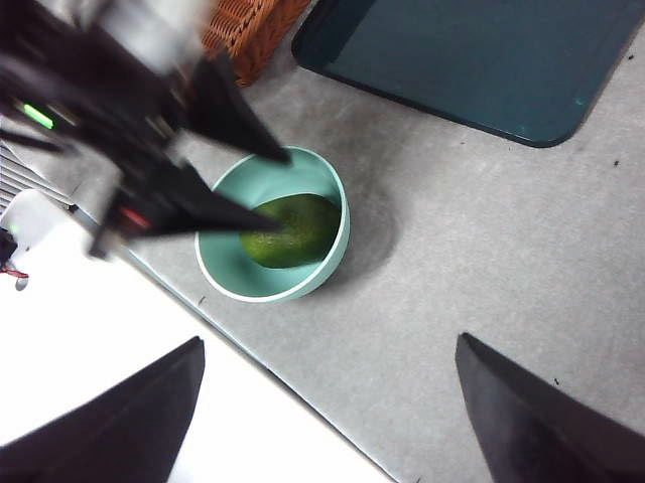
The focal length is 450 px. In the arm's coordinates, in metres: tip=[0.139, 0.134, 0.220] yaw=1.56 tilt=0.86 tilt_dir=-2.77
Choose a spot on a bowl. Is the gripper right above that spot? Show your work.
Bowl: pixel (228, 261)
Going straight down, the gripper lands at: (452, 401)
Gap right in the picture ≈ -0.152 m
Gap up in the picture ≈ 0.100 m
Picture right, in the arm's axes = (cos(yaw), sin(yaw)) = (cos(1.56), sin(1.56)) = (0.011, 1.000)
Picture up, in the arm's axes = (-sin(yaw), cos(yaw)) = (-1.000, 0.011)
Move = gap right × picture right + gap up × picture up = -0.152 × (0.011, 1.000) + 0.100 × (-1.000, 0.011) = (-0.102, -0.151) m
Target = tip + move = (0.139, 0.134) + (-0.102, -0.151) = (0.037, -0.017) m
Distance to move = √((-0.102)² + (-0.151)²) = 0.182 m
Lined up (within 0.02 m)? 0.182 ≥ 0.02, so no
